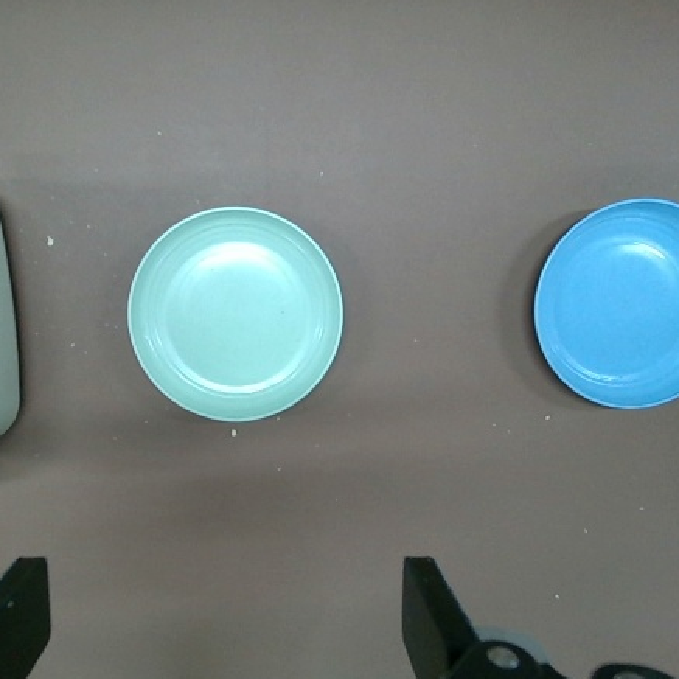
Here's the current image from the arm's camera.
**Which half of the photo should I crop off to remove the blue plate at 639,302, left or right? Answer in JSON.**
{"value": "right"}

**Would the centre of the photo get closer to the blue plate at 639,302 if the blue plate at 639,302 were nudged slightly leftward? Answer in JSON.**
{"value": "yes"}

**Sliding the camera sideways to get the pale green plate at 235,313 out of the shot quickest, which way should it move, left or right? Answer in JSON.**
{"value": "right"}

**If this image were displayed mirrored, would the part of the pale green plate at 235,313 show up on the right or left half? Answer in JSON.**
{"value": "right"}

